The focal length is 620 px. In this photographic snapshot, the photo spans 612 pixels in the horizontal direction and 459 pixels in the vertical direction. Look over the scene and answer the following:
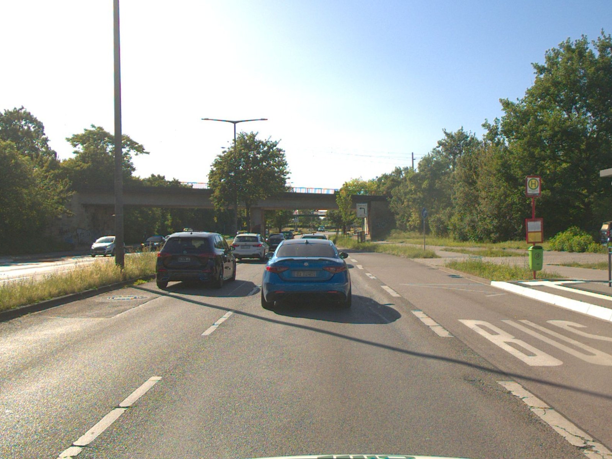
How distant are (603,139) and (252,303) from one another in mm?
31067

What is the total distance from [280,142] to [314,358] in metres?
56.1

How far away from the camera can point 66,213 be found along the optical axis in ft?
203

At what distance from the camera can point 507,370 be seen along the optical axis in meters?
7.01

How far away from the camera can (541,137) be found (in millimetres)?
39529

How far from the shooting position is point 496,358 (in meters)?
7.79

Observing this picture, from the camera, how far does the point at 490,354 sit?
807 centimetres

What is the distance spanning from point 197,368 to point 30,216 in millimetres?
49524

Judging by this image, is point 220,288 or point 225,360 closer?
point 225,360

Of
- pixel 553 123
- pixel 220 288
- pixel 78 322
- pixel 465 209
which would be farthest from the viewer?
pixel 465 209

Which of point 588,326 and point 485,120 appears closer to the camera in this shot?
point 588,326

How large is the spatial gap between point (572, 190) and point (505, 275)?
2013 cm

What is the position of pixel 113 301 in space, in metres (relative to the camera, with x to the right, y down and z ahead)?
(-4.42, 1.57, 14.42)

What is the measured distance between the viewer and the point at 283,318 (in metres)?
11.7

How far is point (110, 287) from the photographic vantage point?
16869mm

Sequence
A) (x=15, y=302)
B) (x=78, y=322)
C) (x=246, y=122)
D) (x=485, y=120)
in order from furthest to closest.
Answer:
1. (x=246, y=122)
2. (x=485, y=120)
3. (x=15, y=302)
4. (x=78, y=322)

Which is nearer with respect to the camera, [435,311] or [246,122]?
[435,311]

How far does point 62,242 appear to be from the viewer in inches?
2425

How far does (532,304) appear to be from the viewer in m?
13.9

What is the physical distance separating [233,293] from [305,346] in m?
8.24

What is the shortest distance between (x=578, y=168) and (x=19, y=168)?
1662 inches

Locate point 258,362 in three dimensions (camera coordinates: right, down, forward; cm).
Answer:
(-58, 155, 763)

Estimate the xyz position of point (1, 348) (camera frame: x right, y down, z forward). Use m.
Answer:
(-4.17, 1.56, 8.68)
